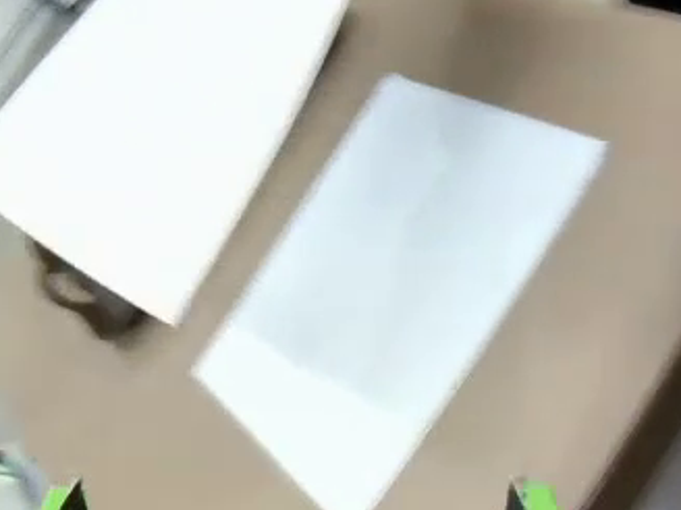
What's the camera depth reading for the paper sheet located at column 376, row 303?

51.6 centimetres

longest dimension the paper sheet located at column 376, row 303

29.6 centimetres

